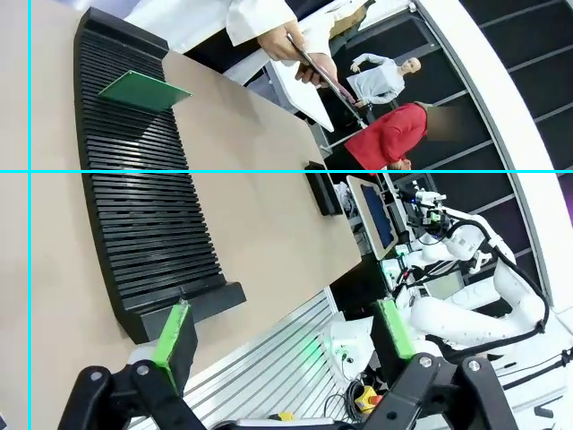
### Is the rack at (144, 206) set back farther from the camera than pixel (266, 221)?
No.

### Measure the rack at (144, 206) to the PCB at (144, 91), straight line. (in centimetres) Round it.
16 centimeters.

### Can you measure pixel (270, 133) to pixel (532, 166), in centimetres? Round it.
445 centimeters.

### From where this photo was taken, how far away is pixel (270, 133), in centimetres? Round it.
88 centimeters.

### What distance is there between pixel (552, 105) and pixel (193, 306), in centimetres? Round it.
550 centimeters.

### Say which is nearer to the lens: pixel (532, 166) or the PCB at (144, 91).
The PCB at (144, 91).

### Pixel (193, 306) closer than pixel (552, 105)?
Yes.

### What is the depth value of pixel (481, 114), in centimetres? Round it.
406 centimeters.

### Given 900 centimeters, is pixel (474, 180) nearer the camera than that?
Yes.

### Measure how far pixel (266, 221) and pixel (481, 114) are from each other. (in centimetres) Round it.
477 centimeters.

